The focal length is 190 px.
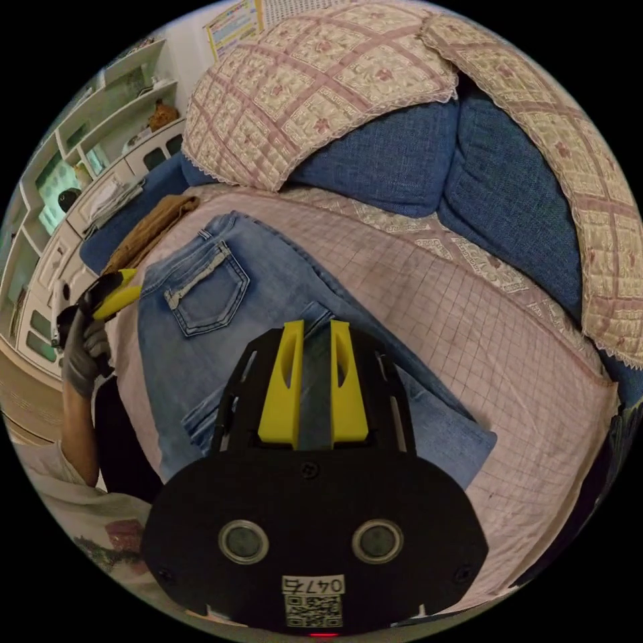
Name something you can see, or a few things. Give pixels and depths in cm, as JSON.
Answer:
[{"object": "folded blue denim jeans", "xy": [222, 301], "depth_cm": 29.2}]

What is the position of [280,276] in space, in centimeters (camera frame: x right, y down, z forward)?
(-7.3, -8.0, 29.8)

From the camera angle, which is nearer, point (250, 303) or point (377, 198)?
point (250, 303)

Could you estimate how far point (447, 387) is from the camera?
208 millimetres

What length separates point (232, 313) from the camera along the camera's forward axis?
27.8 centimetres

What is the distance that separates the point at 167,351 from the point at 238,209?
0.412 metres

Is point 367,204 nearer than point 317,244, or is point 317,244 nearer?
point 317,244

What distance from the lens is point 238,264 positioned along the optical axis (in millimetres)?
324

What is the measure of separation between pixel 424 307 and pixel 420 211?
0.854ft

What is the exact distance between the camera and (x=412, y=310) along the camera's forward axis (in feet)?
0.852

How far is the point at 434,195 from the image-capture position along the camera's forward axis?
1.016ft

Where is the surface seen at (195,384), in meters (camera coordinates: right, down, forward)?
(-0.195, 0.089, 0.236)

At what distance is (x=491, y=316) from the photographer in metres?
0.239

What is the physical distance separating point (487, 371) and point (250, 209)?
2.020 feet

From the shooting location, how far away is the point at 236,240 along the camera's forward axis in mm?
357

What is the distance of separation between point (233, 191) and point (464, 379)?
2.657ft

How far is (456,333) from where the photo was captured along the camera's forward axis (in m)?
0.237

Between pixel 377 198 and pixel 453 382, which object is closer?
pixel 453 382
